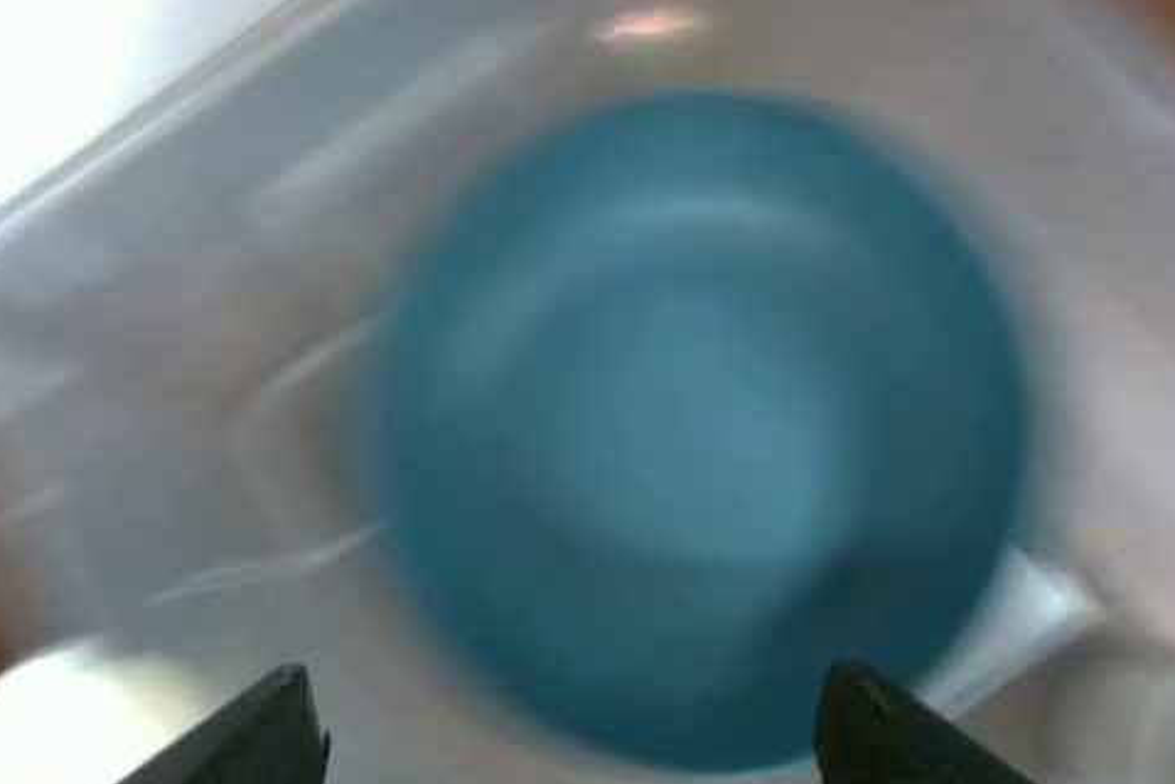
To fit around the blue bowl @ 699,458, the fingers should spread 19.6 centimetres.
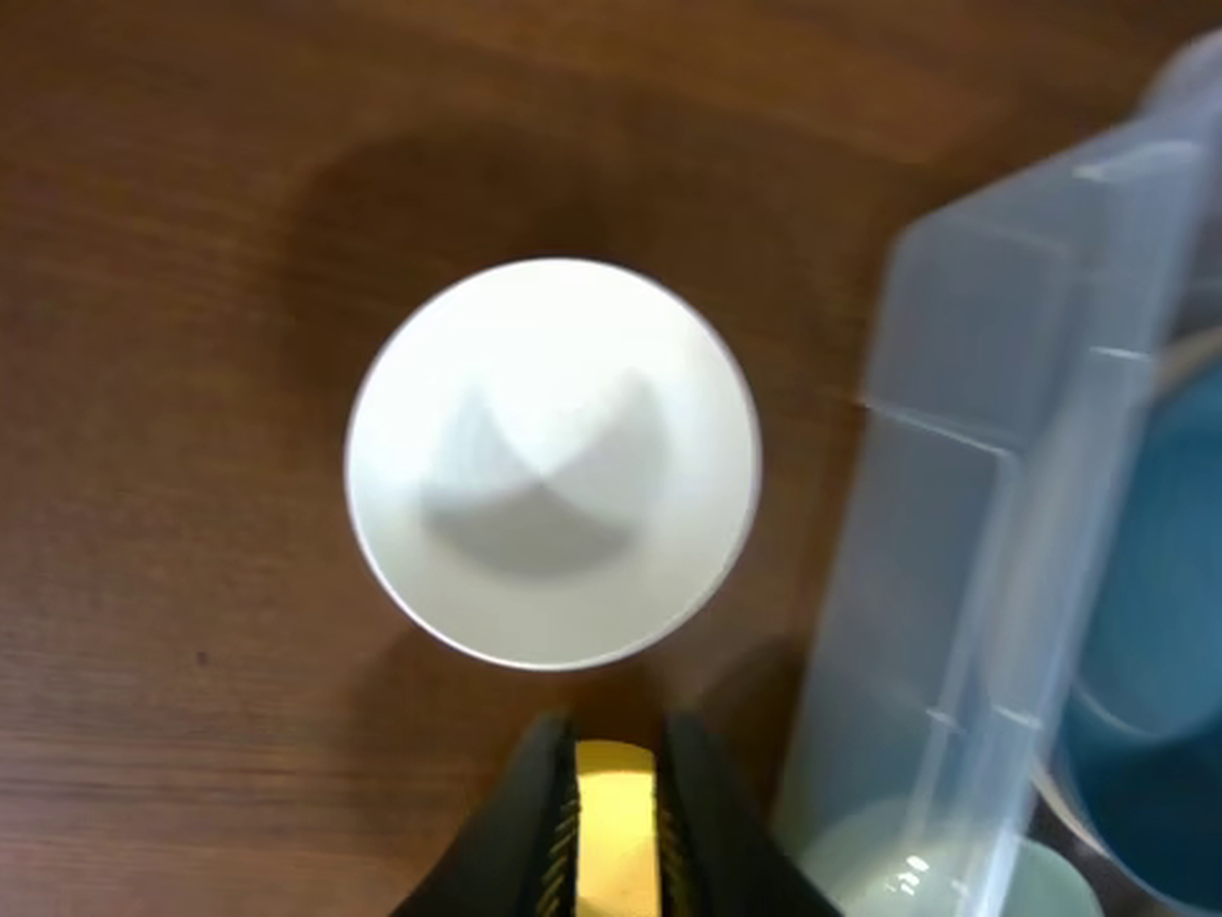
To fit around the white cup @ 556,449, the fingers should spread 12.1 centimetres.
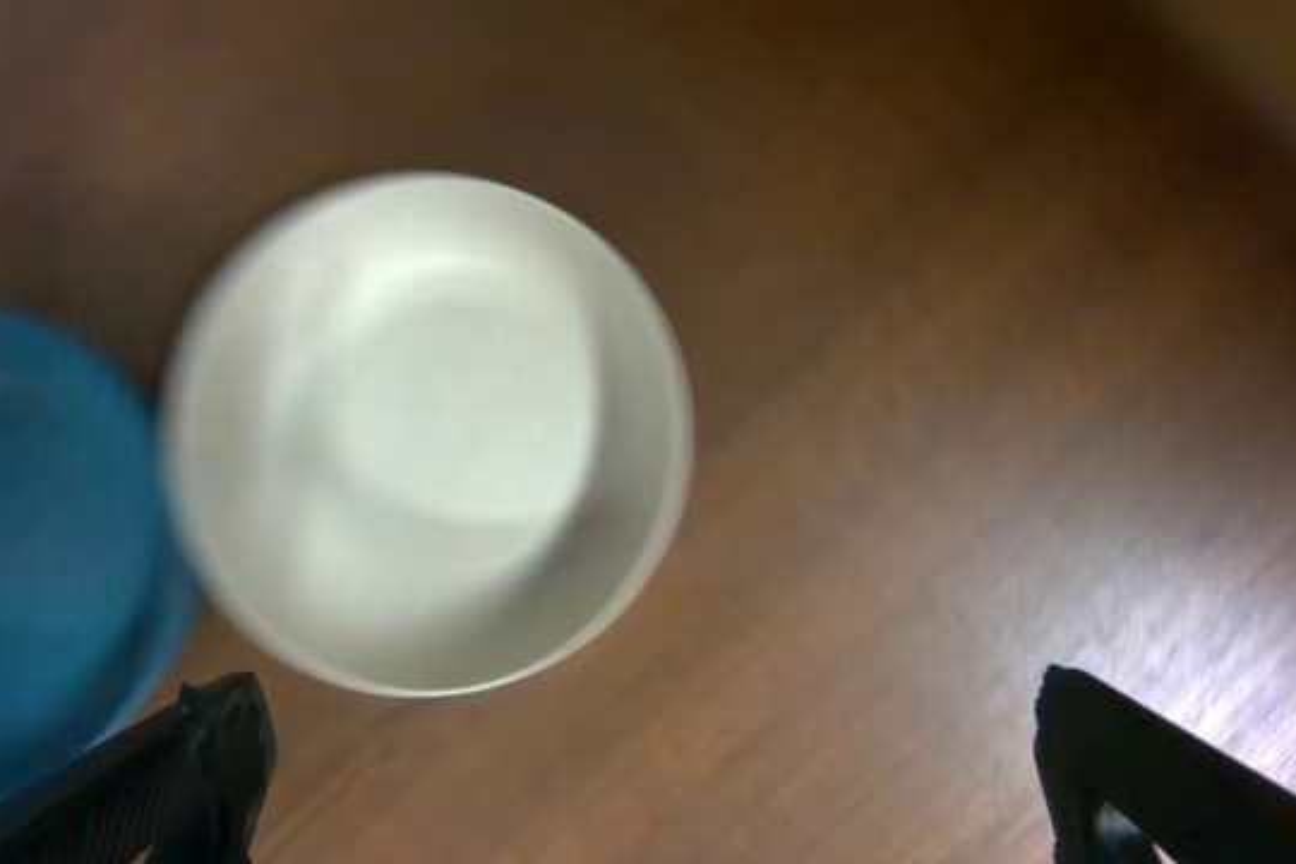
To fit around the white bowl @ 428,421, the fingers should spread 20.9 centimetres.
